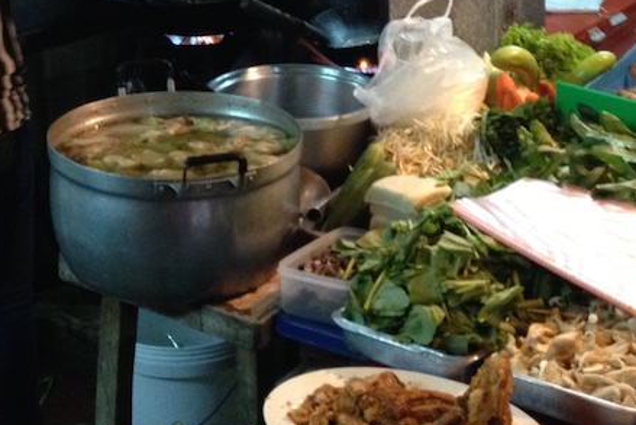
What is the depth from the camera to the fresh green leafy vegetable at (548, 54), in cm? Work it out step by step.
Edges: (508, 26), (578, 66)
True span parallel to the image plane ≈ 24.9 cm
Span in pixels = √((578 - 508)² + (66 - 26)²) = 81 px
Focal length ≈ 1190 px
Depth = focal length × true span / span in pixels = 1190 × 24.9 / 81 = 365.8 cm
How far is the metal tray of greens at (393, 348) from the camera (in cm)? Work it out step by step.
Edges: (333, 323), (473, 371)
True span parallel to the image plane ≈ 27.1 cm
Span in pixels = √((473 - 333)² + (371 - 323)²) = 148 px
Depth = focal length × true span / span in pixels = 1190 × 27.1 / 148 = 217.9 cm
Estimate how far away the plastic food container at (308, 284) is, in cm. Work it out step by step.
Edges: (332, 230), (331, 323)
True span parallel to the image plane ≈ 18.6 cm
Span in pixels = √((332 - 331)² + (323 - 230)²) = 93 px
Depth = focal length × true span / span in pixels = 1190 × 18.6 / 93 = 238.0 cm
